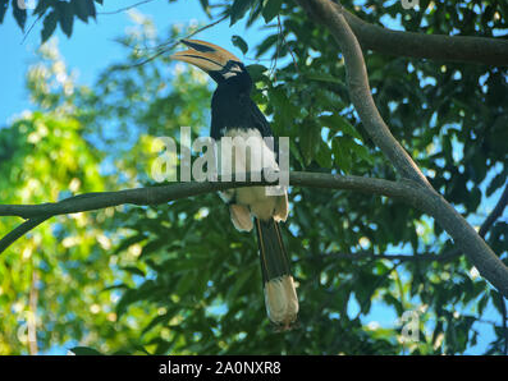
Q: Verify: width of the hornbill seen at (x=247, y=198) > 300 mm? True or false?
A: False.
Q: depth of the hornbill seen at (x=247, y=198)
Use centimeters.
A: Approx. 200.0 cm.
